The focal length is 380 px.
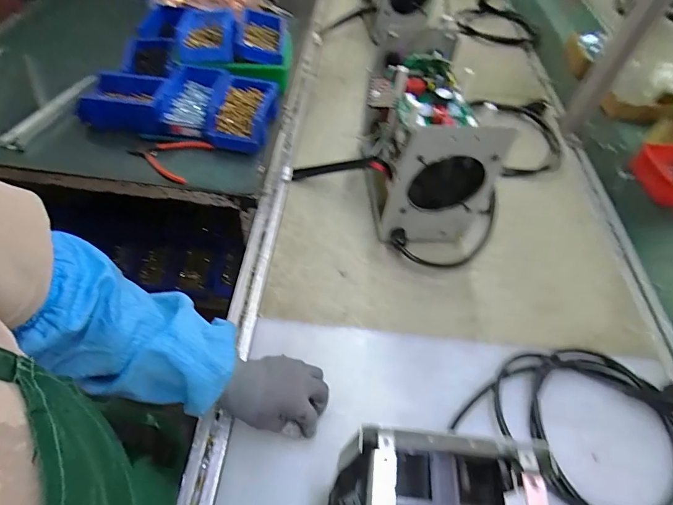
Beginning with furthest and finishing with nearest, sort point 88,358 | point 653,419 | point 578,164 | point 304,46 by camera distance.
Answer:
point 304,46 → point 578,164 → point 653,419 → point 88,358

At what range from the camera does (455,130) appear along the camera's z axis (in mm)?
464

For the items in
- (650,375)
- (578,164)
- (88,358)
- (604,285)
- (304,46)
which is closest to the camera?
(88,358)

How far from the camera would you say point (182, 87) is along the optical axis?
81.3 centimetres

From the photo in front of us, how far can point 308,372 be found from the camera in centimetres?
46.6

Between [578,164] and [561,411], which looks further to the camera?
[578,164]

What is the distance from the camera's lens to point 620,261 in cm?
66.9

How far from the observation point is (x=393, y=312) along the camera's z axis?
588mm

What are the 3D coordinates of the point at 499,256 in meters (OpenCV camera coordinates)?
(0.279, 0.007, 0.658)

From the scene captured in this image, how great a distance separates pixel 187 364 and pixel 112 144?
0.56 m

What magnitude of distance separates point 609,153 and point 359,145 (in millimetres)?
556

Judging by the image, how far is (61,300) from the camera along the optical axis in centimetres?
30.7

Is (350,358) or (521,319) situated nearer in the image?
(350,358)

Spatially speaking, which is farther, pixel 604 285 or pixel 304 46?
pixel 304 46

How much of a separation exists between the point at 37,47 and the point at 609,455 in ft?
5.49

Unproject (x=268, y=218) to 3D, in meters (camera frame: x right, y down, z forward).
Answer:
(-0.121, -0.061, 0.688)

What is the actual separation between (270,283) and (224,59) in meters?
0.53

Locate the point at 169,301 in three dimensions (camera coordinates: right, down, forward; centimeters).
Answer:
(-18.6, 5.5, 42.6)

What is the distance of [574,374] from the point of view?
537 mm

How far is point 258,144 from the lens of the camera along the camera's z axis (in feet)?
2.46

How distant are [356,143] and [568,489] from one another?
65.6 cm

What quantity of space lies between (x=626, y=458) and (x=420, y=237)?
399 millimetres

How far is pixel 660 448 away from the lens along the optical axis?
1.569 ft
